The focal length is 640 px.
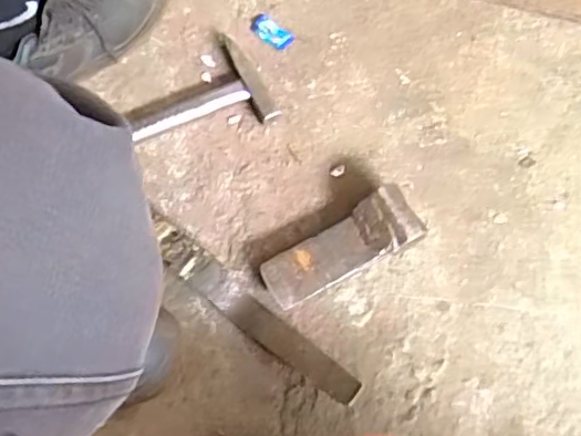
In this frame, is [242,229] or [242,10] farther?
[242,10]

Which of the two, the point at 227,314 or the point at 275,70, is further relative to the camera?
the point at 275,70

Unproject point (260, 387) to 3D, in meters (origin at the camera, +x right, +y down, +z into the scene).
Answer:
(-0.027, 0.156, 0.587)

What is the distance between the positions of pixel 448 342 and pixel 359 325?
0.085 m

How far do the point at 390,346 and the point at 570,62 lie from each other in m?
0.379

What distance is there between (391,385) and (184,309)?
20.8 cm

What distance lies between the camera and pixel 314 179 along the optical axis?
66.2cm

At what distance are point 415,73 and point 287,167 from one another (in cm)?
18.0

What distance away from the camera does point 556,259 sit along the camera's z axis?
62.3 centimetres

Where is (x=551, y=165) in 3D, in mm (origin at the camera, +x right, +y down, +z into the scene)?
(272, -55, 659)

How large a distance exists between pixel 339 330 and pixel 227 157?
0.217m

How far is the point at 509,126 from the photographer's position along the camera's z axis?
674 millimetres

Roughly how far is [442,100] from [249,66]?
21.2cm

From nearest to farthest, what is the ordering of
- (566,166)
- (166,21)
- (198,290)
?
(198,290)
(566,166)
(166,21)

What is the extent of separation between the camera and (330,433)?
574mm

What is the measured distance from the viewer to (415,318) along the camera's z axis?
23.89 inches

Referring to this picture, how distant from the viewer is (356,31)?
2.369 feet

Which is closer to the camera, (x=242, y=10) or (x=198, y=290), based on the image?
(x=198, y=290)

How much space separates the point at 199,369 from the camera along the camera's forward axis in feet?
1.955

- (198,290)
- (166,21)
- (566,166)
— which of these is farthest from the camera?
(166,21)

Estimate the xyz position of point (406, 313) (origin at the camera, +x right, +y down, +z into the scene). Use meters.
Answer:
(0.111, 0.092, 0.609)

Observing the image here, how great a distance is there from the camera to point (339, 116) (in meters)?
0.686

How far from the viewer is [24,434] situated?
0.529 ft
